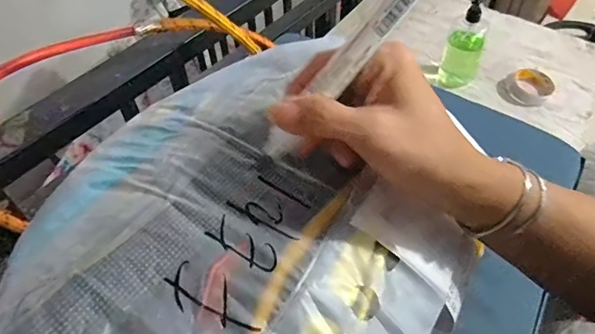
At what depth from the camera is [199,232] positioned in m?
0.25

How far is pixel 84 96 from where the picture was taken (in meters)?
0.66

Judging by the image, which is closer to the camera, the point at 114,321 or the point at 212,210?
the point at 114,321

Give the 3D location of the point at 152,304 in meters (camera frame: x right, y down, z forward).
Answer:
(-0.068, 0.064, 0.224)

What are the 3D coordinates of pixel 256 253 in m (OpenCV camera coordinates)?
(-0.021, 0.045, 0.249)

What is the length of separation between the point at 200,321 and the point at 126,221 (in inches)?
2.49

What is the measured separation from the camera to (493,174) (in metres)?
0.25

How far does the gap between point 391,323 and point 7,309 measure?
0.606 feet

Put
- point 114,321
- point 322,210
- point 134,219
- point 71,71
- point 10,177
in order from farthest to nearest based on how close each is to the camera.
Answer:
point 71,71, point 10,177, point 322,210, point 134,219, point 114,321

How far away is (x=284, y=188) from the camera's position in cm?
27.5

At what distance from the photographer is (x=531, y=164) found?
0.75 meters

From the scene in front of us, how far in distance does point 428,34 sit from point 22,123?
0.83 m

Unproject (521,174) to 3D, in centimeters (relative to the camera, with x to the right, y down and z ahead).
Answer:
(13.2, 0.4, 26.1)

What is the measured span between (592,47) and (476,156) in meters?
0.96

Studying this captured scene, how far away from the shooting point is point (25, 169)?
23.59 inches

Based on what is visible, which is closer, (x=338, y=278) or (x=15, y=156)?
(x=338, y=278)

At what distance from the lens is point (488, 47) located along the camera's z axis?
103.0cm

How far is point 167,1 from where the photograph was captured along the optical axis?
2228mm

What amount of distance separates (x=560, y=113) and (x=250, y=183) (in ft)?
2.66

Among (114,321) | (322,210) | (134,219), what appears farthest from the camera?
(322,210)

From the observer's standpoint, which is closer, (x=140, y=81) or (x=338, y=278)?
(x=338, y=278)

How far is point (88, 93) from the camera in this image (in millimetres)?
660
